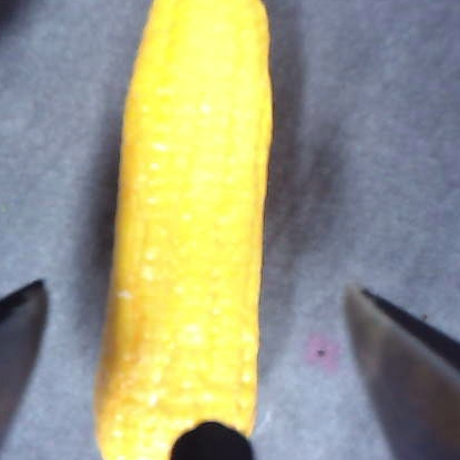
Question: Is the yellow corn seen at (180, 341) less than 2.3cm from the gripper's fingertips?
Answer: yes

